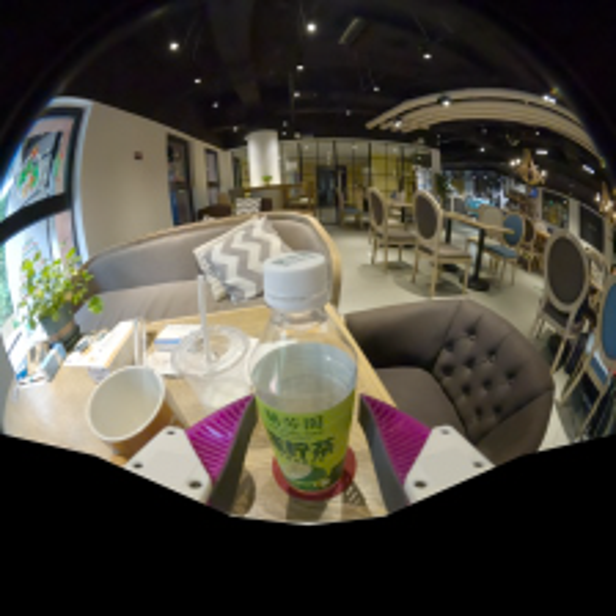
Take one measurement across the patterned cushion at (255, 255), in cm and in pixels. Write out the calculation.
Real size ≈ 36.2 cm
Opposite edges: (222, 282), (278, 237)
Apparent size = sqrt((278 - 222)^2 + (282 - 237)^2) = 72 px
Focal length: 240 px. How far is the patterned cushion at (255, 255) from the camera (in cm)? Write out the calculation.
Distance = focal length * real size / apparent size = 240 * 36.2 / 72 = 120.7 cm
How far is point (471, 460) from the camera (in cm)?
6.2
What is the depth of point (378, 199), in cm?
244.3
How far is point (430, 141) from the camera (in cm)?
450.3
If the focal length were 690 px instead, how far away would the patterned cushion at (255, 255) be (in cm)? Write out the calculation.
Distance = focal length * real size / apparent size = 690 * 36.2 / 72 = 346.9 cm
